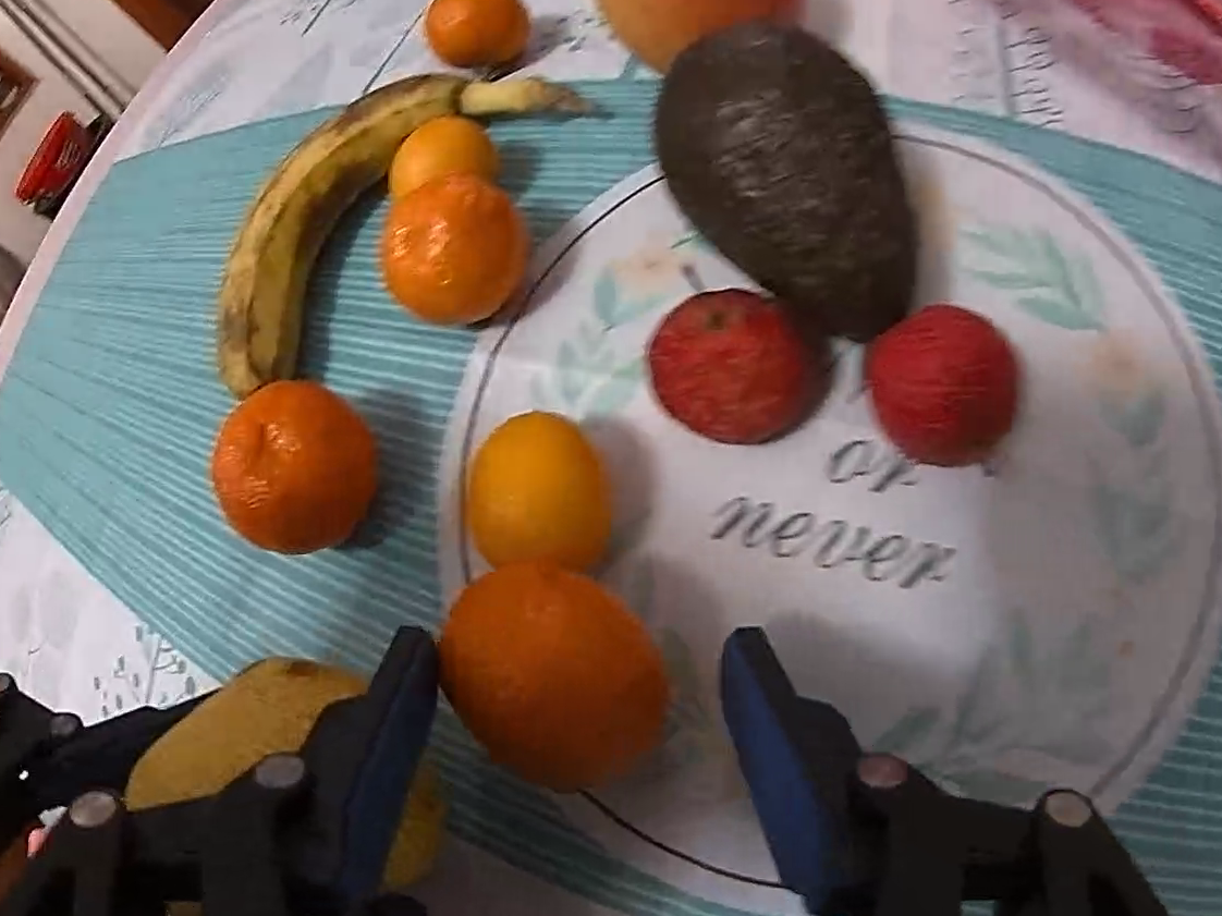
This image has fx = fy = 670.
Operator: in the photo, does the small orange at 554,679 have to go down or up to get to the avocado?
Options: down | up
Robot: up
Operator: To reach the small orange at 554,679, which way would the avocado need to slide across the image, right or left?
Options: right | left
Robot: left
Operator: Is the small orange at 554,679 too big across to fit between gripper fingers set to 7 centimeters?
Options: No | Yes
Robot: No
